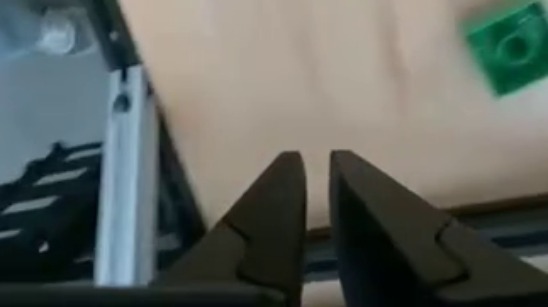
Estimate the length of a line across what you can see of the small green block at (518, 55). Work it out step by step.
Real size: about 3.1 cm
Endpoints: (498, 11), (532, 83)
Apparent size = sqrt((532 - 498)^2 + (83 - 11)^2) = 80 px
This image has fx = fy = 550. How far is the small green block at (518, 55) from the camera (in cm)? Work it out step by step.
Depth = focal length * real size / apparent size = 550 * 3.1 / 80 = 21.3 cm
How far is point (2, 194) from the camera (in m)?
0.447
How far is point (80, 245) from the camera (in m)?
0.349
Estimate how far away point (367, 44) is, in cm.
24.1
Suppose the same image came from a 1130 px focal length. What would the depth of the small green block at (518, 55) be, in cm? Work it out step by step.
Depth = focal length * real size / apparent size = 1130 * 3.1 / 80 = 43.8 cm
